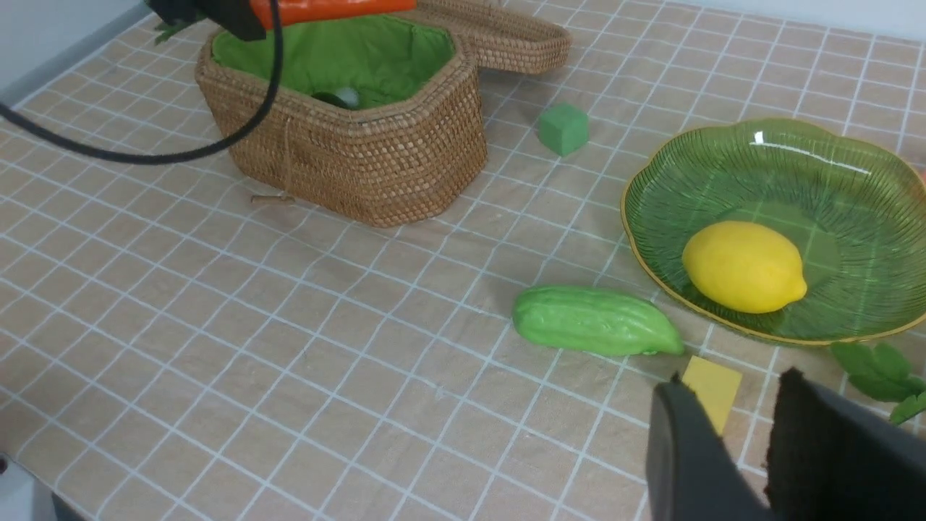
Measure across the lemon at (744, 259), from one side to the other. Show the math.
Actual size ≈ 6.9 cm
Edges: (744, 221), (744, 312)
Size in the image = 312 - 221 = 91 px
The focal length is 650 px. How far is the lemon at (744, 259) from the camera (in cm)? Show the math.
Depth = focal length × actual size / size in the image = 650 × 6.9 / 91 = 49.3 cm
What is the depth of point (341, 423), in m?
0.498
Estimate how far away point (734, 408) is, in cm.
47.5
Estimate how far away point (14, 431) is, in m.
0.525
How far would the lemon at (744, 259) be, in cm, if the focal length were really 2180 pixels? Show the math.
Depth = focal length × actual size / size in the image = 2180 × 6.9 / 91 = 165.3 cm
